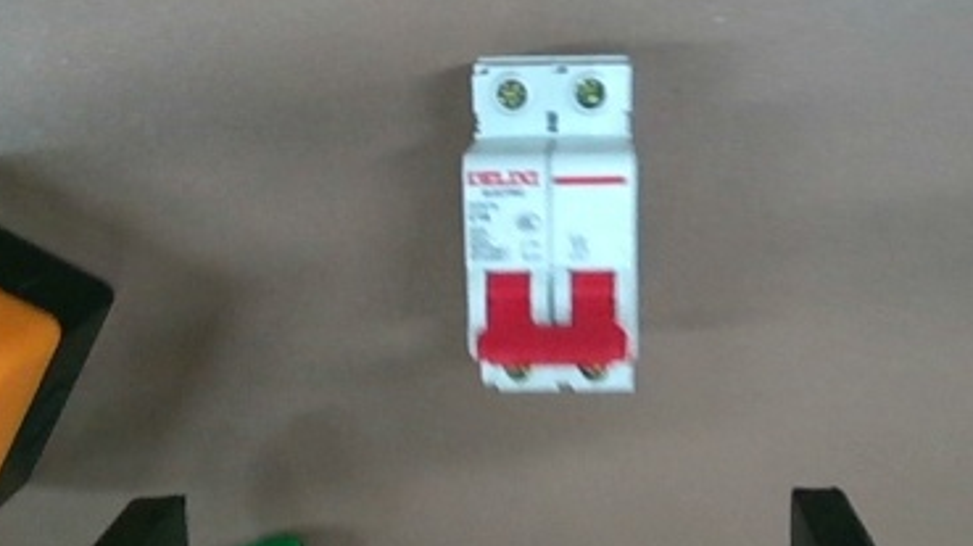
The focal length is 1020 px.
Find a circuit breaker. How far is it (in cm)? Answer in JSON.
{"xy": [557, 222], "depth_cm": 21.3}
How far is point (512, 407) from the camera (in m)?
0.29
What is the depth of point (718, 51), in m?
0.27
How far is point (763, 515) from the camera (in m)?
0.29
